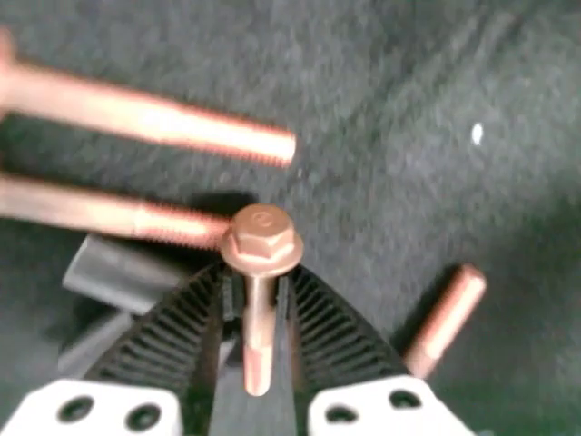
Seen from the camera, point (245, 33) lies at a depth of 9.4 cm.
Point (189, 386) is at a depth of 8.1 cm.
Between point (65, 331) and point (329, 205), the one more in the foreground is point (329, 205).
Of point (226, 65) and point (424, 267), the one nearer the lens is point (226, 65).
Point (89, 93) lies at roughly 9.8 cm from the camera.
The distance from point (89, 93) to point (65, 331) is 9.7 cm.
